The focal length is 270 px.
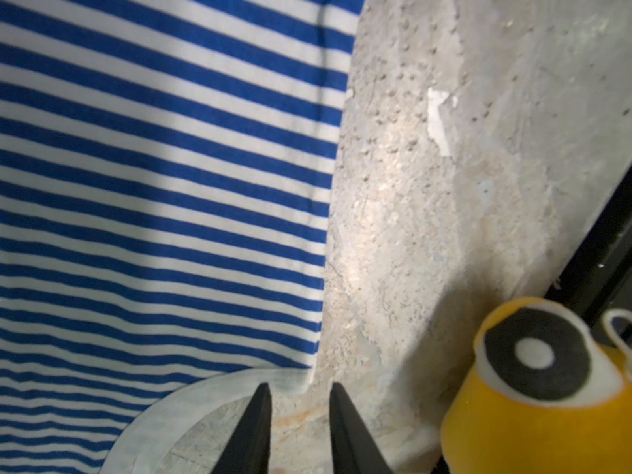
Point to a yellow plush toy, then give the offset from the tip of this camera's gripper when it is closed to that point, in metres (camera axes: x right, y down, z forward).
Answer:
(541, 390), offset (0.086, -0.001, 0.005)

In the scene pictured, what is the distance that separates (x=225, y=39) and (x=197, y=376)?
129mm

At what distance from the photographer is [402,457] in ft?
0.532

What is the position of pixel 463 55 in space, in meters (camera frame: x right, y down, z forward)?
(0.049, -0.056, 0.092)

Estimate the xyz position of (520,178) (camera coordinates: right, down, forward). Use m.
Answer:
(0.080, -0.021, 0.109)

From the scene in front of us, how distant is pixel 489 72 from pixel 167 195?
0.119m

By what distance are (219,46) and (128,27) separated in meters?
0.026

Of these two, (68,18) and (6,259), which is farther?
(6,259)

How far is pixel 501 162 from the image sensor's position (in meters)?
0.106

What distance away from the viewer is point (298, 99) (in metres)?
0.089

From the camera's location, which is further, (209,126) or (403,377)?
(403,377)

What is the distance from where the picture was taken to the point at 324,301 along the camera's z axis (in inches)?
4.61

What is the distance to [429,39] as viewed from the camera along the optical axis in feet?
0.291

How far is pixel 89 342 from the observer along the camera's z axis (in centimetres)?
11.0

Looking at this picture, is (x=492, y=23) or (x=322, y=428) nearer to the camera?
(x=492, y=23)

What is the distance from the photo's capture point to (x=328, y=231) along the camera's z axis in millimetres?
107

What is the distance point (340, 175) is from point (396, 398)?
0.117 meters

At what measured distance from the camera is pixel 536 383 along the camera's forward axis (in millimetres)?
99
